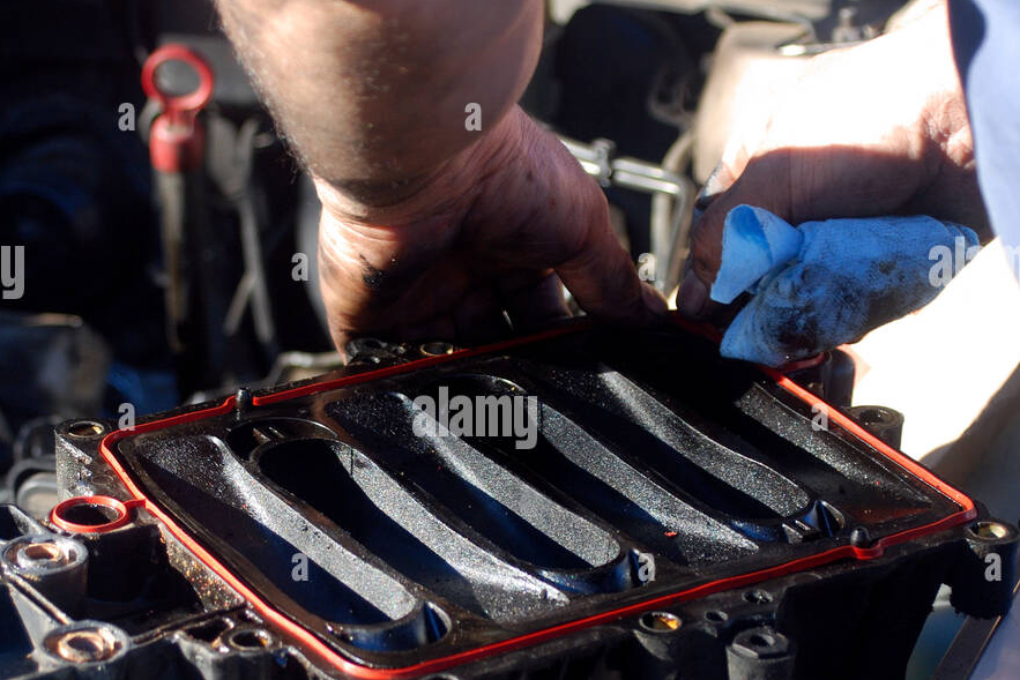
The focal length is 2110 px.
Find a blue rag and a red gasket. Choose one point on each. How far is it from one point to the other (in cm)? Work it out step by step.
Blue rag: pixel (826, 277), depth ≈ 78.4 cm
Red gasket: pixel (564, 627), depth ≈ 64.9 cm
Offset across the image ≈ 15.9 cm
Depth offset = 78.4 - 64.9 = 13.5 cm
Straight-line distance = √(offset across the image² + depth offset²) = √(15.9² + 13.5²) = 20.9 cm
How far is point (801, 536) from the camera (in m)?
0.704
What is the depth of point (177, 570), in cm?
68.2
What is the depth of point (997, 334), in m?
0.870
